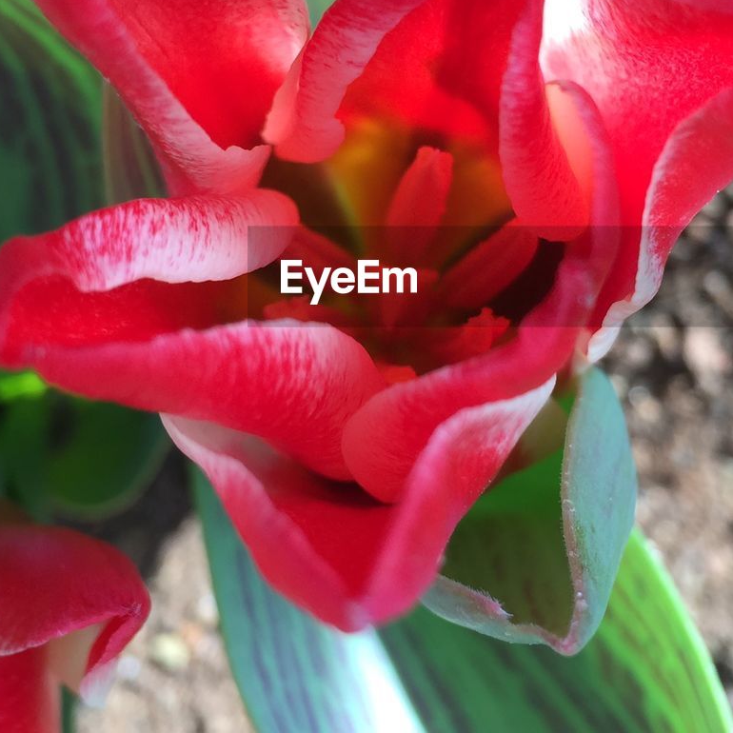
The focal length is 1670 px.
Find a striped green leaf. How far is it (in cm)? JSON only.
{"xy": [547, 535], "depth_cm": 19.0}
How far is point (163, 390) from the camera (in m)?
0.147
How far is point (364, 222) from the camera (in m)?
0.199
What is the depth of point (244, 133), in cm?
17.9
